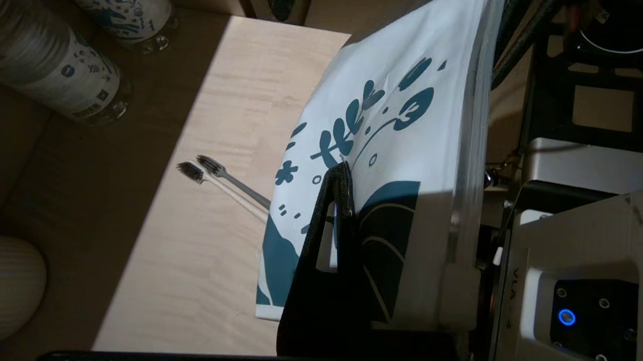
<question>Between the pale slim toothbrush seen at (220, 183) and the point at (137, 150), how far is it in m? Answer in a sentence.</question>
<answer>The pale slim toothbrush seen at (220, 183) lies at a distance from the point at (137, 150) of about 0.10 m.</answer>
<question>The point at (90, 177) — depth in m? Answer in a sentence.</question>
<answer>In this image, the depth of the point at (90, 177) is roughly 0.31 m.</answer>
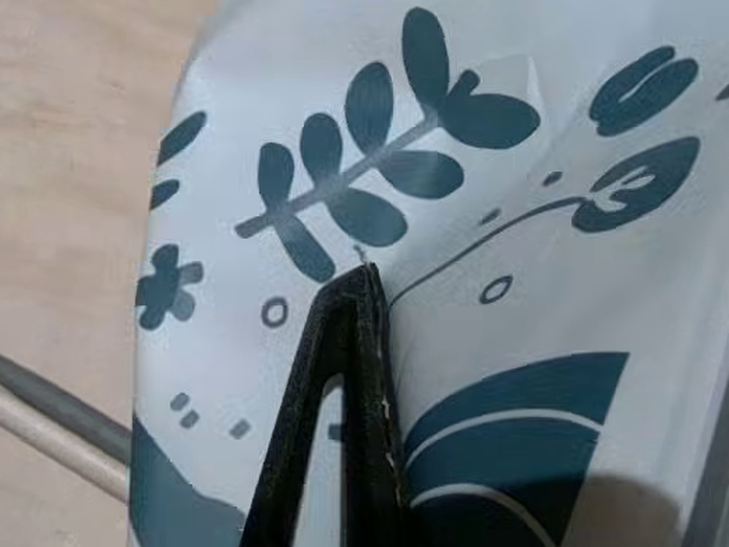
<question>Between the point at (436, 55) and the point at (343, 156), how far is it in m? Answer in a sentence.</question>
<answer>The point at (436, 55) lies at a distance from the point at (343, 156) of about 0.02 m.</answer>
<question>The point at (436, 55) — depth in m? Answer in a sentence.</question>
<answer>In this image, the depth of the point at (436, 55) is roughly 0.13 m.</answer>
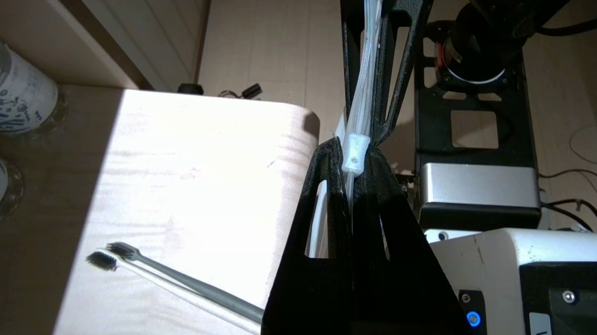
<question>Between the point at (255, 222) and the point at (184, 136), how far is it in m? Answer in a sentence.</question>
<answer>The point at (255, 222) lies at a distance from the point at (184, 136) of about 0.12 m.</answer>
<question>The pale table seen at (195, 169) — depth in m? Answer in a sentence.</question>
<answer>In this image, the depth of the pale table seen at (195, 169) is roughly 0.36 m.</answer>
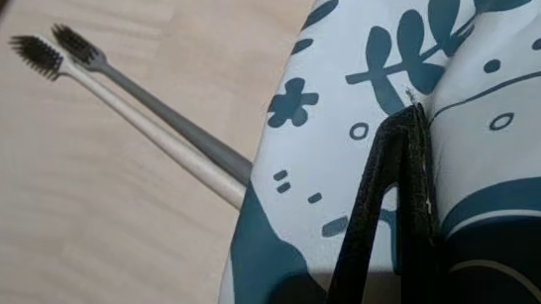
<question>Between the blue-doodled white sheet seen at (529, 62) and the point at (51, 284), how far is it in m? Answer in a sentence.</question>
<answer>The blue-doodled white sheet seen at (529, 62) lies at a distance from the point at (51, 284) of about 0.25 m.</answer>
<question>The blue-doodled white sheet seen at (529, 62) — depth in m? Answer in a sentence.</question>
<answer>In this image, the depth of the blue-doodled white sheet seen at (529, 62) is roughly 0.10 m.</answer>
